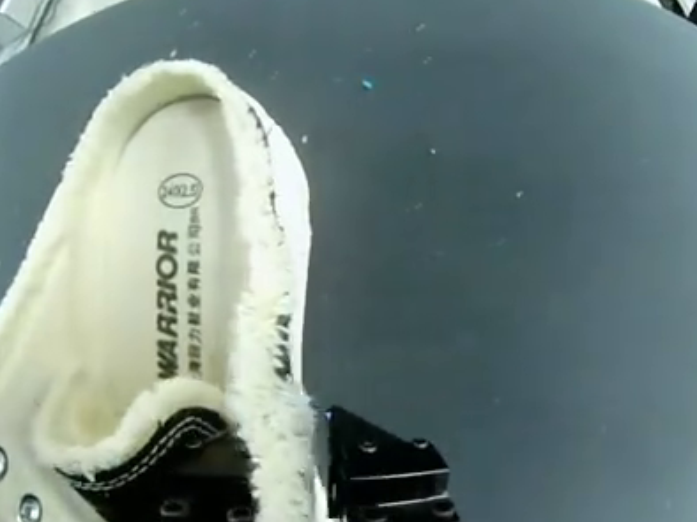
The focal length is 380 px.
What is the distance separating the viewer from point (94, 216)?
0.106 m

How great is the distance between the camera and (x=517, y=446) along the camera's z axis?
128mm

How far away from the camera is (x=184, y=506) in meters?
0.061

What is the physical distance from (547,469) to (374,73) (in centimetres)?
18.2

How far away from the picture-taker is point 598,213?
13.4 cm

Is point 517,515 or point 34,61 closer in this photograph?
point 517,515

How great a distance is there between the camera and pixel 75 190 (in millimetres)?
100

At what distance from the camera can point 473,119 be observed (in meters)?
0.138

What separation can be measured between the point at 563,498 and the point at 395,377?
0.106 m

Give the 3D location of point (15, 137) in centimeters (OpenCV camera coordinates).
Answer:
(-19.2, -7.7, 14.5)

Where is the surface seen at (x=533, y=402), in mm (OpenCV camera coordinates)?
(76, 55, 130)

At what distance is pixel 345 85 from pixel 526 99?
7.8 cm

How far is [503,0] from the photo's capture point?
0.143 metres

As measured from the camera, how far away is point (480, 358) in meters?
0.131

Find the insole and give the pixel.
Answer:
(172, 303)

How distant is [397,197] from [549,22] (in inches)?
5.18
